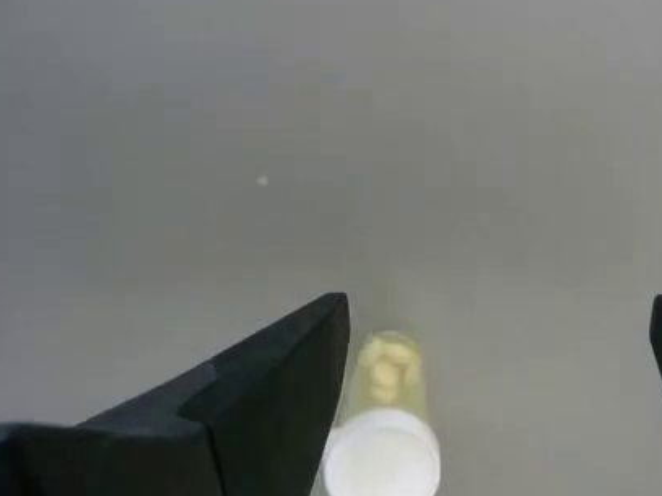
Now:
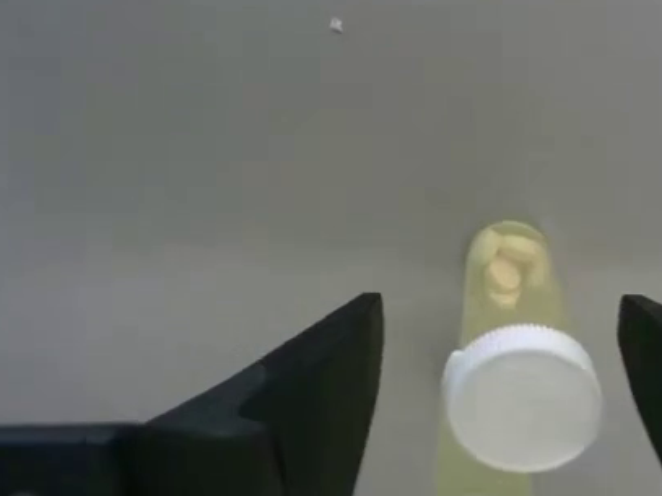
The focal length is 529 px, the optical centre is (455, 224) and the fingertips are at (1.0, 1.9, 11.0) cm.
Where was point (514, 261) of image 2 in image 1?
[394, 363]
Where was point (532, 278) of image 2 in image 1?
[407, 377]
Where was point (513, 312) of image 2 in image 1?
[391, 404]
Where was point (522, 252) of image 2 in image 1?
[401, 357]
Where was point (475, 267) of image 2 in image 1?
[363, 367]
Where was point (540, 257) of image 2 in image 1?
[414, 361]
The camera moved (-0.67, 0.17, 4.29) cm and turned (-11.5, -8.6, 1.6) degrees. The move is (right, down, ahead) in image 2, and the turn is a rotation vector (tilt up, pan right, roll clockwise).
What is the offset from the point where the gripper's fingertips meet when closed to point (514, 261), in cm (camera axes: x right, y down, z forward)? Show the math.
Match in image 1: (394, 363)
Lens distortion: small
Without the rotation = (394, 363) rotated by (11.5, 8.6, -1.6) degrees = (477, 254)
Disparity in x = 477 − 514 = -37 px
Pixels from centre = 477 − 455 = 22 px
Depth = (focal length × move right − pixels from centre × move ahead) / disparity = (529 × (-0.67) − 22 × 4.29) / (-37) = (-354.43 − 94.38) / (-37) = -448.81 / (-37) = 12.1 cm
Right of the camera = (x − centre x) × depth / focal length = (514 − 455) × 12.1 / 529 = 1.3 cm
Down from the camera = (y − centre y) × depth / focal length = (261 − 224) × 12.1 / 529 = 0.8 cm
Offset = (right, down, depth) − fingertips = (1.3, 0.8, 12.1) − (1.0, 1.9, 11.0) = (0.3, -1.1, 1.1) cm
Would closing now pinch that exact spot? maybe
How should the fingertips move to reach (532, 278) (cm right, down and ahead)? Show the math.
Match in image 1: (407, 377)
Lens distortion: small
Without the rotation = (407, 377) rotated by (11.5, 8.6, -1.6) degrees = (490, 267)
Disparity in x = 490 − 532 = -42 px
Pixels from centre = 490 − 455 = 35 px
Depth = (focal length × move right − pixels from centre × move ahead) / disparity = (529 × (-0.67) − 35 × 4.29) / (-42) = (-354.43 − 150.15) / (-42) = -504.58 / (-42) = 12.0 cm
Right of the camera = (x − centre x) × depth / focal length = (532 − 455) × 12.0 / 529 = 1.7 cm
Down from the camera = (y − centre y) × depth / focal length = (278 − 224) × 12.0 / 529 = 1.2 cm
Offset = (right, down, depth) − fingertips = (1.7, 1.2, 12.0) − (1.0, 1.9, 11.0) = (0.7, -0.7, 1.0) cm
Would closing now pinch that exact spot? maybe
